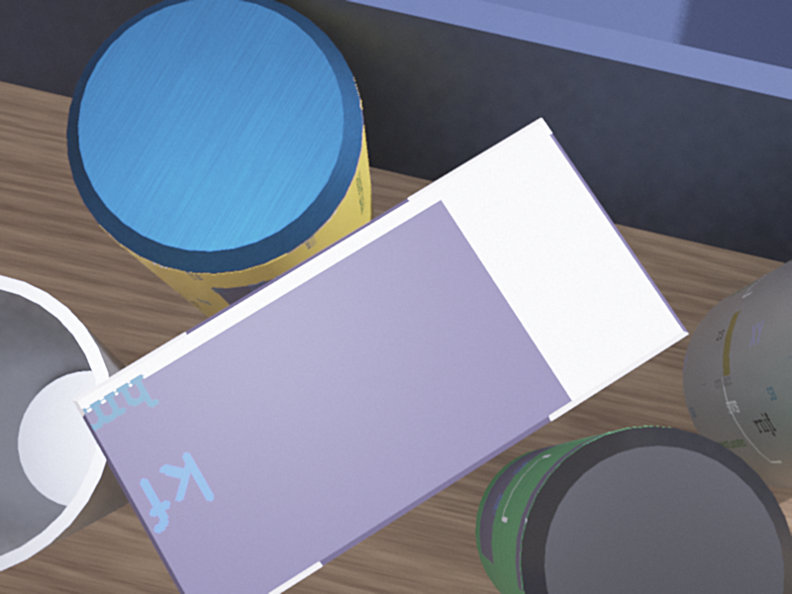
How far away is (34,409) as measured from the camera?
32.3 cm

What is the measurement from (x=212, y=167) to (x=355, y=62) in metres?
0.061

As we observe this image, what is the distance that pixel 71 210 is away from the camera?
339 millimetres

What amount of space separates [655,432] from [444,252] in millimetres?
69

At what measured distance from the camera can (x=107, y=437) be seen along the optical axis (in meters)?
0.147

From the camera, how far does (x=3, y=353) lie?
0.288 metres

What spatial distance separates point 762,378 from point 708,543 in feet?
0.250

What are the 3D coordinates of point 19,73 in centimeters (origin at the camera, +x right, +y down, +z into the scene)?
(-12.7, -7.5, 33.4)

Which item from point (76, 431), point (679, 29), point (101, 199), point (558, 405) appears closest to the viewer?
point (558, 405)

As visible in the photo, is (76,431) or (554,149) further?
(76,431)

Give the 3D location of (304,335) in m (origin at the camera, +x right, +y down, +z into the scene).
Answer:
(-0.014, 0.006, 0.149)

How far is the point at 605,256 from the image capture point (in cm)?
15.1

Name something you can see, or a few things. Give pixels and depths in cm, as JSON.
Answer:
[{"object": "box", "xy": [377, 371], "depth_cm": 14.8}]

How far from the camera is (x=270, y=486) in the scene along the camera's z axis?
145mm

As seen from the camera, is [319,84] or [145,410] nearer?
[145,410]

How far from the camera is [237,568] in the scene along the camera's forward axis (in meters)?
0.143

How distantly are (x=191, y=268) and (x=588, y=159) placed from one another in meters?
0.126

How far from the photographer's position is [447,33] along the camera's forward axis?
227 mm
